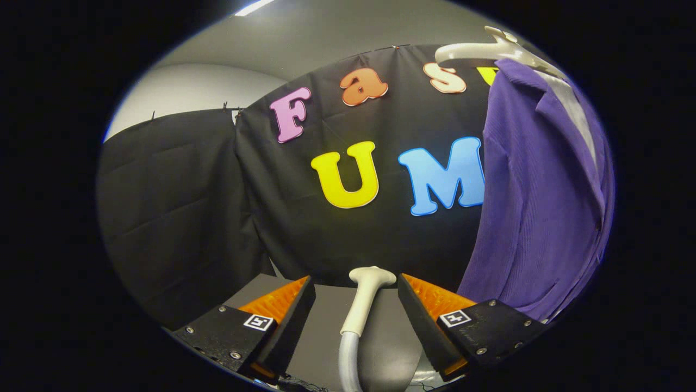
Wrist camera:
Check if pixel [303, 209] is closer to camera than pixel [473, 114]. Answer yes or no. No.
Does pixel [249, 257] lie beyond 0.5 m of the camera? Answer yes or no. Yes.
depth of pixel [271, 112]
Report lengths in m. No need to be exact. 0.78 m.
